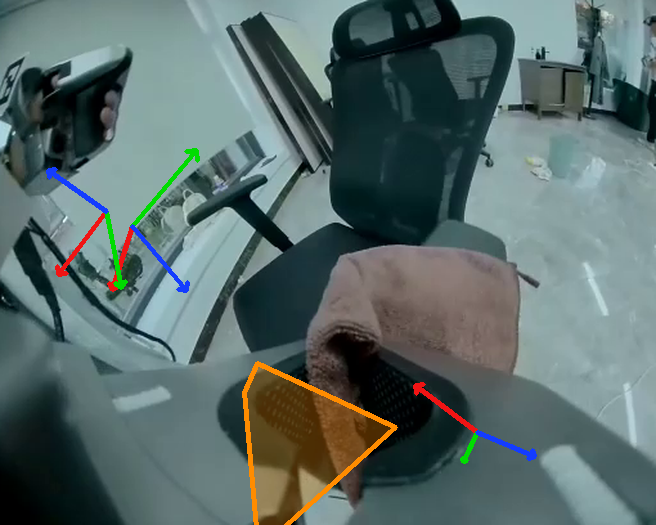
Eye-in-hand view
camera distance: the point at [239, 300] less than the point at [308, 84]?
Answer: yes
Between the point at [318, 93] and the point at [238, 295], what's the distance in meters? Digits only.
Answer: 1.99
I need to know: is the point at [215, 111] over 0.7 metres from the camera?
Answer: yes
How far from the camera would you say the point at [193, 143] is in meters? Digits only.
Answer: 1.22
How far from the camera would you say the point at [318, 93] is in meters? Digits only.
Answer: 1.53
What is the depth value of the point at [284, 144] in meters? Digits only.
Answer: 2.00
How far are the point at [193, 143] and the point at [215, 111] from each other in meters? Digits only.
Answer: 0.44
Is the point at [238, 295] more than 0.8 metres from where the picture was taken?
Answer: no
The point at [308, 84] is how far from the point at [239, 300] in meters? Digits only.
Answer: 2.05
